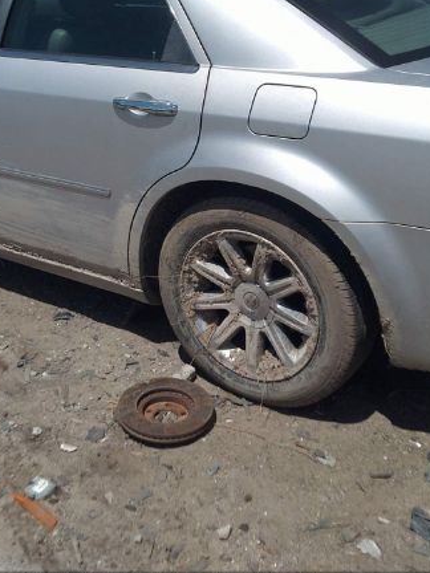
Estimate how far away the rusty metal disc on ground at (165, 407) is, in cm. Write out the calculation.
Endpoints: (114, 413), (216, 413)
Real size ≈ 37.4 cm
Apparent size = 216 - 114 = 102 px
Focal length ≈ 840 px
Depth = focal length × real size / apparent size = 840 × 37.4 / 102 = 308.0 cm
